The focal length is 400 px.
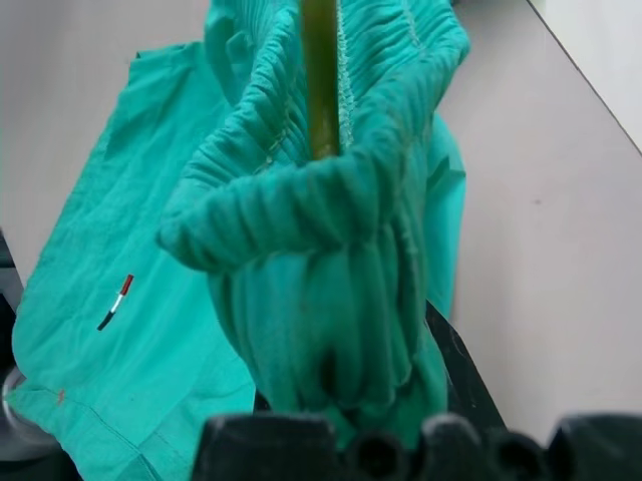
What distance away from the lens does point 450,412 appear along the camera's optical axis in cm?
7.0

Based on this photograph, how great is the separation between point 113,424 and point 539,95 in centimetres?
34.2

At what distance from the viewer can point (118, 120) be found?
0.276 m

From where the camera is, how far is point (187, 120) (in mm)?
278

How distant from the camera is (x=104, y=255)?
0.862ft

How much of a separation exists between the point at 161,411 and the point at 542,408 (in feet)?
0.733

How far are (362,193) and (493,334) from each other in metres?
0.194

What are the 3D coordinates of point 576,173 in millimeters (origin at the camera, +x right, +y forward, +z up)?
(168, 255, 42)

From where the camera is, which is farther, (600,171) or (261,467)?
(600,171)

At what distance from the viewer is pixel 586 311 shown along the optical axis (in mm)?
239

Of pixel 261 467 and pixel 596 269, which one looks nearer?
pixel 261 467

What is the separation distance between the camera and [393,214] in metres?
0.088

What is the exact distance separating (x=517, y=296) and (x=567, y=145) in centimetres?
10.7

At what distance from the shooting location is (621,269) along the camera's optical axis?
0.244 m

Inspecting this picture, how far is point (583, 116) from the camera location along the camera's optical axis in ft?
0.862

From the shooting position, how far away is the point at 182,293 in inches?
9.75

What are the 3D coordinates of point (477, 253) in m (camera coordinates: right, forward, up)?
(0.099, 0.244, -0.009)

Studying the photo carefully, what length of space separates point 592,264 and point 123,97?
1.081 feet

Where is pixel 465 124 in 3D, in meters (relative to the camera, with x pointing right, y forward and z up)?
(0.098, 0.260, 0.076)

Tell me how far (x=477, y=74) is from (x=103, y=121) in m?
0.262
